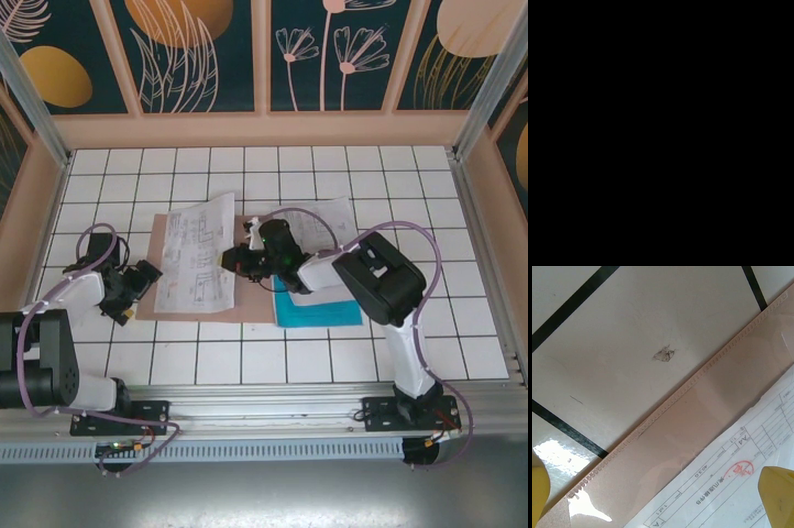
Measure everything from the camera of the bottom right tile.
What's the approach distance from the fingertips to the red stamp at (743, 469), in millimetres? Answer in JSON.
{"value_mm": 34}

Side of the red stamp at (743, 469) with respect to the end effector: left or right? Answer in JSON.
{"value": "right"}

